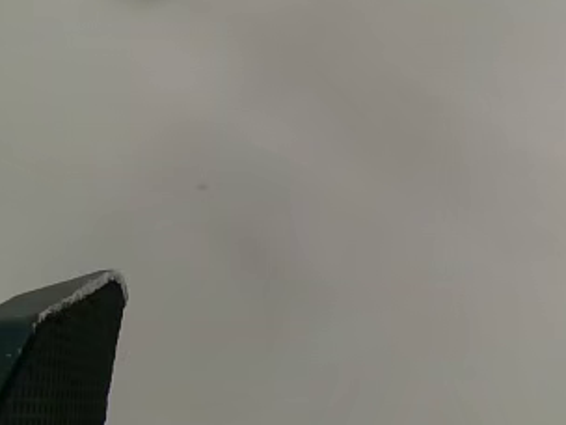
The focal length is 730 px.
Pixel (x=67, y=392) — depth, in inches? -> 3.1 inches
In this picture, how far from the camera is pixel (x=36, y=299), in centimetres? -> 8.4 centimetres
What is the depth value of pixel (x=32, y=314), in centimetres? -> 7.5 centimetres
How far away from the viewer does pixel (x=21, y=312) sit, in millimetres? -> 77 millimetres
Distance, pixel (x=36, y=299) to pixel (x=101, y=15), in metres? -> 0.187 metres
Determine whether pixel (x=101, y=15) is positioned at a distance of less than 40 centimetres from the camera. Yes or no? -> Yes
